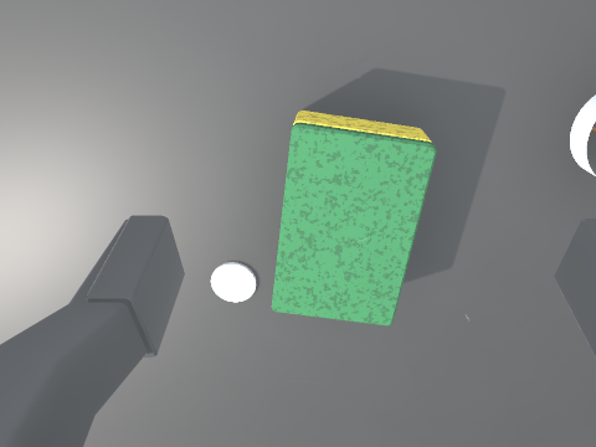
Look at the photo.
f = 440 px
Straight-line distance, point (373,386) to the sponge located at (349,216): 13.1 cm.
The distance separating point (73,148) and the coin located at (234,282) is roughly 9.9 cm.
Measured from the camera, the sponge located at (349,216) is 18.4 cm away.
The distance from point (303,153) to point (378,394) is 16.7 cm.
The coin located at (234,282) sits 23.7 cm from the camera.
Measured from the camera, point (211,90) is 19.8 cm away.
Checking point (586,178) against point (378,394), the one with less depth is point (586,178).
In camera coordinates, point (373,386) has a depth of 26.4 cm.
